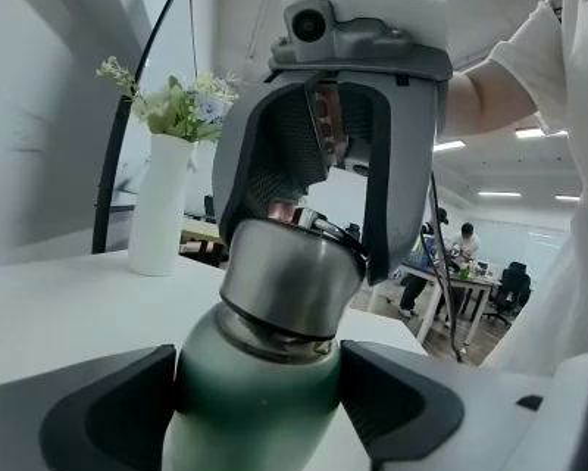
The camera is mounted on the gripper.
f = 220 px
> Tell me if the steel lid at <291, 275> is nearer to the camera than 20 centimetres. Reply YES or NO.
YES
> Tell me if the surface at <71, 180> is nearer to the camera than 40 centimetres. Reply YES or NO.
NO
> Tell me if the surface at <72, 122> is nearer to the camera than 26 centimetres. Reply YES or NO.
NO
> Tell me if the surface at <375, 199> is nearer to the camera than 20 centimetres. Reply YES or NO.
YES
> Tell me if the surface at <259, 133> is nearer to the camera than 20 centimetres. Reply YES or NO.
YES
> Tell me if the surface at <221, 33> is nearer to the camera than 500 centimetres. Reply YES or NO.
YES
